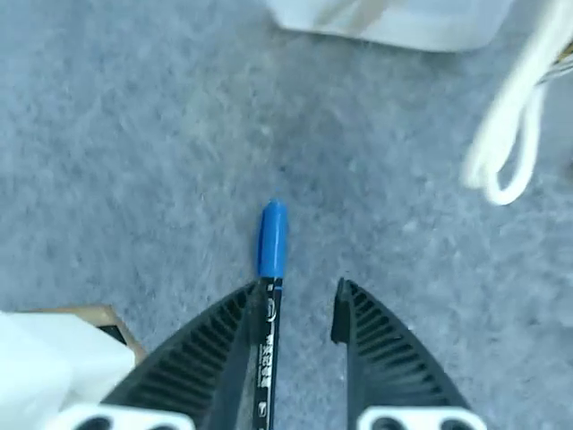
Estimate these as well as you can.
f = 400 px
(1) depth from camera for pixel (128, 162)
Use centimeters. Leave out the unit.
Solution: 23.4
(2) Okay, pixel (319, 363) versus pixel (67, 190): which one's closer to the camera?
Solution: pixel (319, 363)
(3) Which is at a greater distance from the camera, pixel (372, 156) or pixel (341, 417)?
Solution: pixel (372, 156)
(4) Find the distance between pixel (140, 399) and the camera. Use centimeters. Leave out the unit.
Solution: 7.8
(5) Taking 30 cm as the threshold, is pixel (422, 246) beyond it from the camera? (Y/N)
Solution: N
